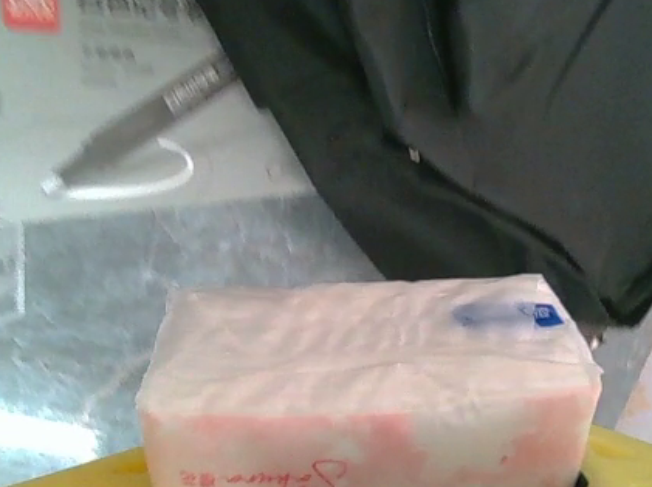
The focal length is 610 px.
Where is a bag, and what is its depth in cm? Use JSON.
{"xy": [499, 47], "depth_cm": 20.2}
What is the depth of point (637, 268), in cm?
34.0
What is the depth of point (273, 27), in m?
0.21
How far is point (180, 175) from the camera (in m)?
0.23
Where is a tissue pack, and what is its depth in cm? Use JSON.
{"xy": [355, 439], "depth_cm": 6.3}
